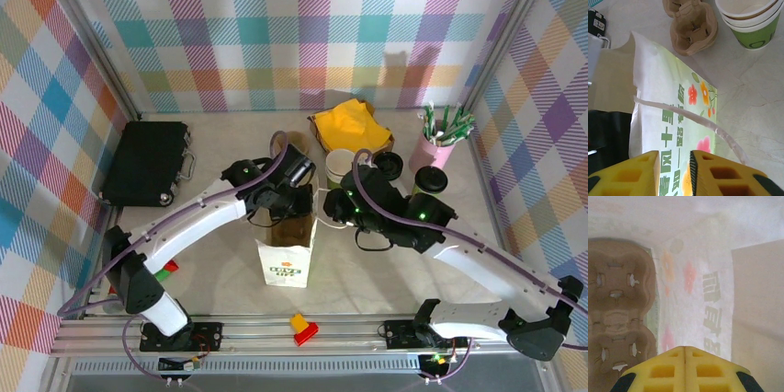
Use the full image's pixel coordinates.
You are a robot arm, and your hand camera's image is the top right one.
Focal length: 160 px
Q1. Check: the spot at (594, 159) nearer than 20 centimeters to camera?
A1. Yes

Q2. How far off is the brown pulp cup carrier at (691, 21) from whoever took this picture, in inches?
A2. 14.7 inches

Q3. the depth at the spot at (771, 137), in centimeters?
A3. 30.2 centimeters

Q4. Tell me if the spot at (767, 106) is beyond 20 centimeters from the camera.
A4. Yes

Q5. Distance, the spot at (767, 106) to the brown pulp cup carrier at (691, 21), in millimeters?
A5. 248 millimeters

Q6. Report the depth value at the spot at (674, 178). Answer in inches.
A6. 6.5 inches

